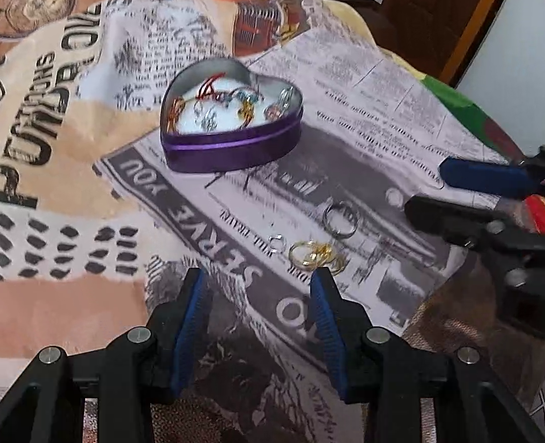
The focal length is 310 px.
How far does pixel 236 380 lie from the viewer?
0.11 meters

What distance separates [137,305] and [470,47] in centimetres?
131.0

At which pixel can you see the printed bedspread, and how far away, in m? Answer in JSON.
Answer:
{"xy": [22, 156], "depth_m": 0.143}

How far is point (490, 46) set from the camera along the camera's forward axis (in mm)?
816

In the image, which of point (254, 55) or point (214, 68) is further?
point (254, 55)

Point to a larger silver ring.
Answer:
(341, 218)

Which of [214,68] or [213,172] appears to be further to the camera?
[214,68]

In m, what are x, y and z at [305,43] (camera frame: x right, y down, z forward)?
(0.038, -0.195, 0.300)

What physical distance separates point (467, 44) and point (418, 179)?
3.692 feet

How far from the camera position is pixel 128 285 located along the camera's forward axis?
0.409ft

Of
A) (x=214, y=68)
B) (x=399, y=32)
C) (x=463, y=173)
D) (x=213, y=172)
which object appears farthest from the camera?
(x=399, y=32)

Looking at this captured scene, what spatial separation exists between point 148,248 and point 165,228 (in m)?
0.02

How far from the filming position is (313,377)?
0.12m

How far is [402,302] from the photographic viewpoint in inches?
6.01

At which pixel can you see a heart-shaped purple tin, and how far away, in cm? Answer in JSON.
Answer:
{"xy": [232, 126], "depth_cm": 19.8}

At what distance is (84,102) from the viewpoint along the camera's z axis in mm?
196

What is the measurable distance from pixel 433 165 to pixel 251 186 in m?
0.14

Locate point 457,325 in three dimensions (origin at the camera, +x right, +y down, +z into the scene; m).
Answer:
(0.102, 0.059, 0.143)

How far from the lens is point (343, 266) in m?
0.17

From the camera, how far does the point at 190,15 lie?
0.924 feet

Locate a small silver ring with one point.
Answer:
(276,243)
